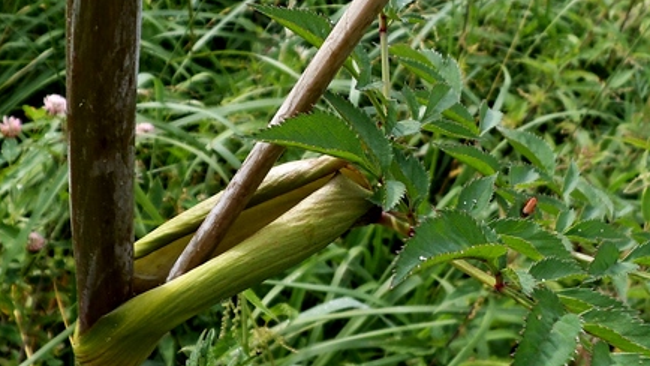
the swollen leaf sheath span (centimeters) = 9
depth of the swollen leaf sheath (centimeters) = 25
